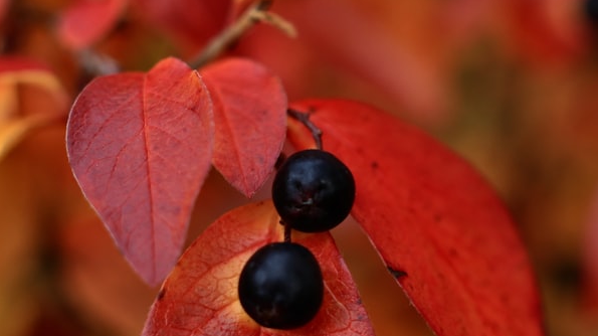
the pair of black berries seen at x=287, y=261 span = 1.8 centimetres.
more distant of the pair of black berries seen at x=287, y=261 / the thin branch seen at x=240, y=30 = The thin branch.
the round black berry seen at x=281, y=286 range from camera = 14.3 centimetres.
